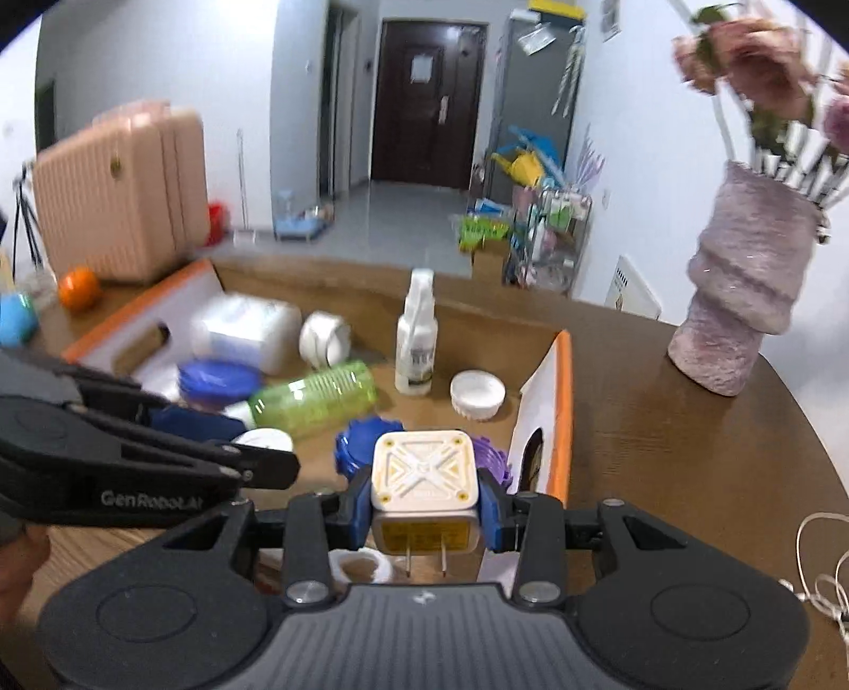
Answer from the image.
> If I add a logo on one half, which half makes it overlap the pale purple textured vase, left or right?
right
> Imagine arms parked at each side of the frame. Which arm, right or left, would need to stretch less to reach the pale purple textured vase?
right
> If a hook dragged the peach suitcase @ (122, 207) horizontally until it lined up with the picture's centre, would it move right or left?
right
> If someone blew on the peach suitcase @ (122, 207) from the side facing away from the middle of the photo, which way would it drift in the image, left or right?
right
